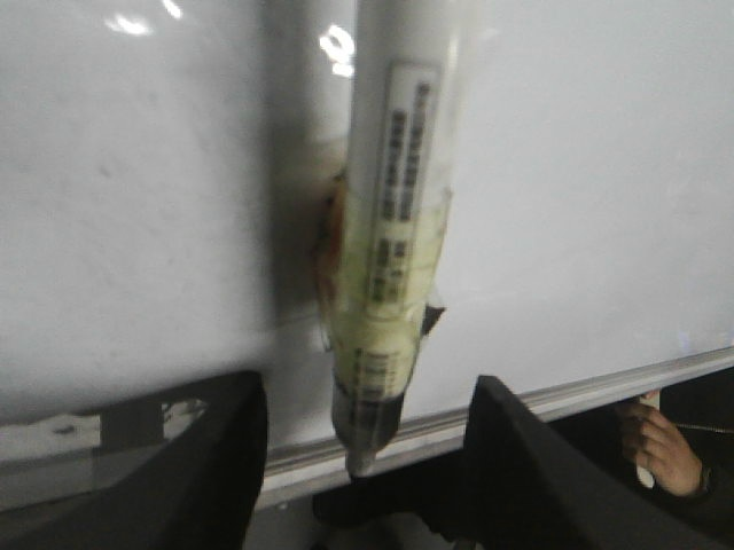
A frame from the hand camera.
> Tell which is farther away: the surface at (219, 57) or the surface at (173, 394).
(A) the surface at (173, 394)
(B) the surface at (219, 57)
A
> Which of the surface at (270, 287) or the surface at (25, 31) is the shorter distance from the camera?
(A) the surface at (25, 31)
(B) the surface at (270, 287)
A
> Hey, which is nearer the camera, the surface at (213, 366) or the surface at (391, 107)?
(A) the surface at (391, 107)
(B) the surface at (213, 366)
A
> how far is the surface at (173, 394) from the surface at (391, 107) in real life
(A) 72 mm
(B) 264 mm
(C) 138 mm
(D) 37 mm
A
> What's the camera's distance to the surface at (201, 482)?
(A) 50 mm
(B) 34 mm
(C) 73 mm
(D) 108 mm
C
